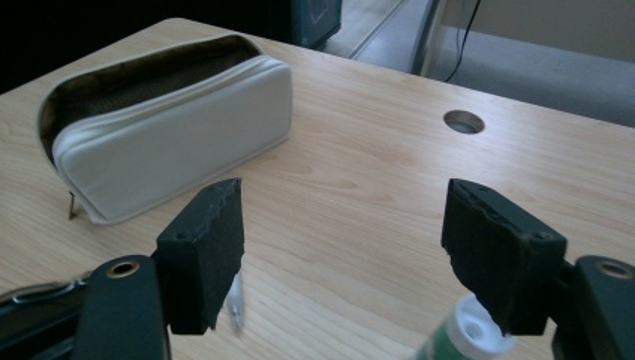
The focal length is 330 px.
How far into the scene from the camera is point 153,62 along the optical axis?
0.270 m

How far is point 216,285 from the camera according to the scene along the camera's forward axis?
0.251 feet

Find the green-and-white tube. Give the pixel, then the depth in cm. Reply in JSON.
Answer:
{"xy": [459, 338], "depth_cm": 14.3}

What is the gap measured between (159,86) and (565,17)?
5.108ft

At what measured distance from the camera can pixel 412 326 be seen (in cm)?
23.3

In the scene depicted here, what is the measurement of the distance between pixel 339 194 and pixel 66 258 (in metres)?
0.237

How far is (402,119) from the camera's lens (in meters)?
0.403

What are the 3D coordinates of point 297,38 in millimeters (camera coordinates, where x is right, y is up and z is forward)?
(-93, 675, 1552)

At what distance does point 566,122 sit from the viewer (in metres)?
0.408

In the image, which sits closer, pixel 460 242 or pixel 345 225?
pixel 460 242

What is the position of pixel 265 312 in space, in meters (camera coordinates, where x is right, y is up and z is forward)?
(-0.037, -0.097, 0.238)

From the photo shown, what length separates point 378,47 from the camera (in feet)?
6.640

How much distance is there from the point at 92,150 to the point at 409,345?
260 mm

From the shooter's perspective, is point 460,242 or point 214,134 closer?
point 460,242

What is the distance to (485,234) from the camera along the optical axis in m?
0.078

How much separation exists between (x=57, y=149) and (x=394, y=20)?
2509 mm

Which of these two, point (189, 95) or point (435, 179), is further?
point (435, 179)

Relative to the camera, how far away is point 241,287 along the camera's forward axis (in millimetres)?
250
